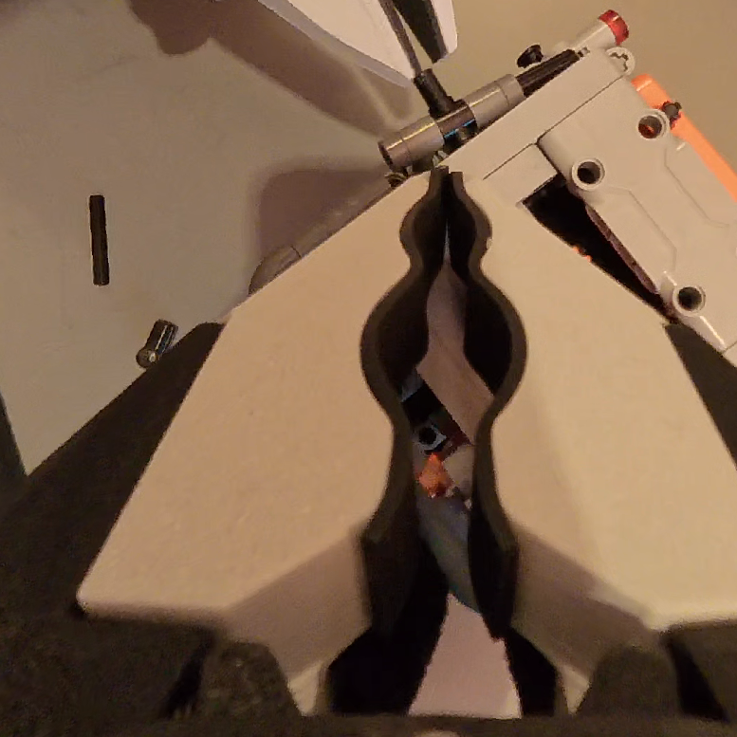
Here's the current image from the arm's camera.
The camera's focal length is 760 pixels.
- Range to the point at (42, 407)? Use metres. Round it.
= 0.28
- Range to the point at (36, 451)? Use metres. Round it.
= 0.28
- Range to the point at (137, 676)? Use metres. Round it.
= 0.07
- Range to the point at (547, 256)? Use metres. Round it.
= 0.10
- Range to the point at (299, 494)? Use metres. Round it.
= 0.08
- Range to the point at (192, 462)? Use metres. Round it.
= 0.08
